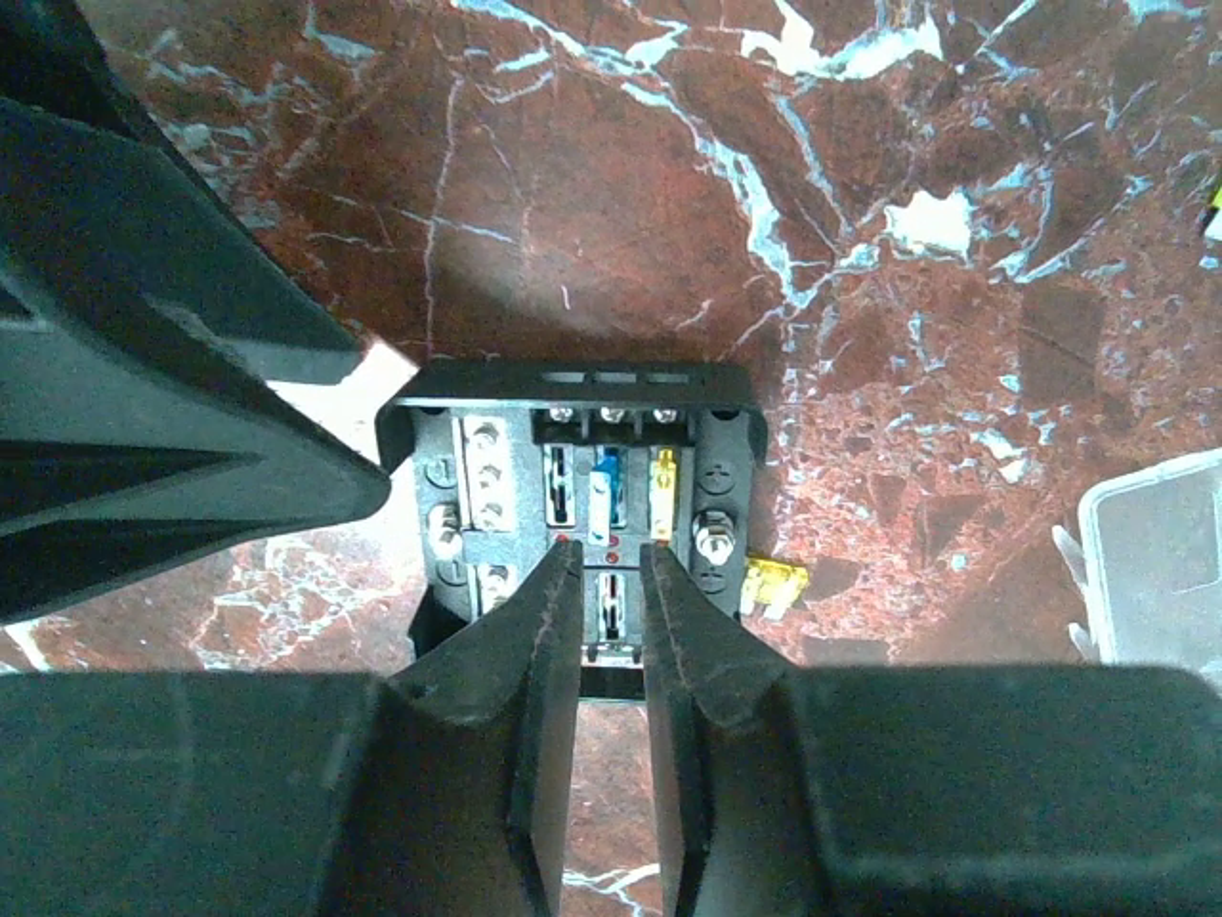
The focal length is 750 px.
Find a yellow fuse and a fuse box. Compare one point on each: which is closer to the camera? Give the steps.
Yellow fuse: pixel (774, 583), depth ≈ 21.5 cm
Fuse box: pixel (621, 457), depth ≈ 17.7 cm
Depths: 17.7 < 21.5
Closer to the camera: fuse box
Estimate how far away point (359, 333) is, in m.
0.193
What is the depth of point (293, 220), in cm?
18.2
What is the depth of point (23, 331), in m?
0.091
